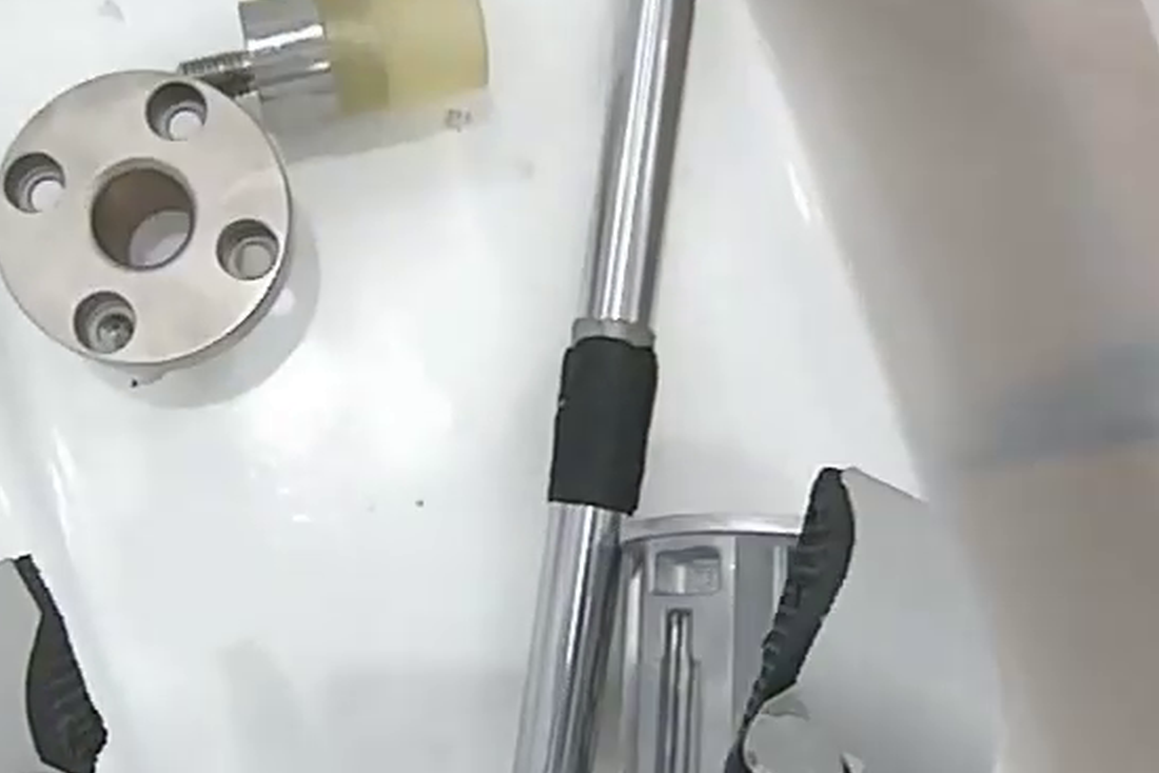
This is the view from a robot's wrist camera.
### Scanning this photo from top to bottom, which of the cream-capped cylinder at <369, 34> or the round flange do you reach last? Return JSON.
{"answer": "the round flange"}

### If the round flange rolls and bumps the cream-capped cylinder at <369, 34>, does the cream-capped cylinder at <369, 34> get pushed left or right as the camera sees it? Return JSON.
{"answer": "right"}

### From the camera's view, which of the two is not the leftmost: the cream-capped cylinder at <369, 34> or the round flange? Return JSON.
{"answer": "the cream-capped cylinder"}

